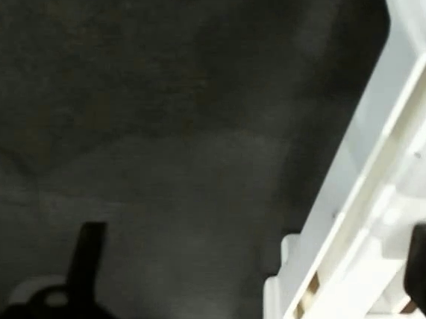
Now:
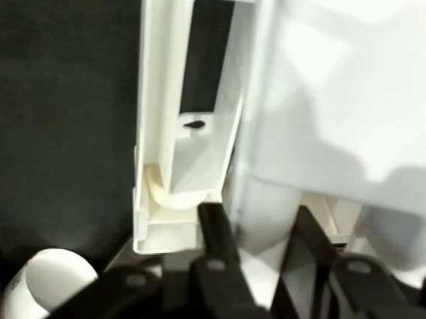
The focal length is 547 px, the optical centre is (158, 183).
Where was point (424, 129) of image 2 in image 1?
out of view
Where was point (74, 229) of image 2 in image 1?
out of view
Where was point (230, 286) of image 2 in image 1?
on the gripper
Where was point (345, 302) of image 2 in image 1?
on the gripper
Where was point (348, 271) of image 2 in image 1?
on the gripper
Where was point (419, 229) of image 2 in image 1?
out of view
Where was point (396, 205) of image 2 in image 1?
out of view
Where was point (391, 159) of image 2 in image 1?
out of view
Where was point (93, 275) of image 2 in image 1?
out of view
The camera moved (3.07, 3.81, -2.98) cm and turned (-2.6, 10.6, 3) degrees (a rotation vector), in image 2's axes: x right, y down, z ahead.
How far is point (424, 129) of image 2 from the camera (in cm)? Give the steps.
Same point in image 1: out of view, so can't triangulate
Depth: about 11.8 cm
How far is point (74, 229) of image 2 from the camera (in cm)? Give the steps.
Same point in image 1: out of view, so can't triangulate
Depth: about 35.8 cm
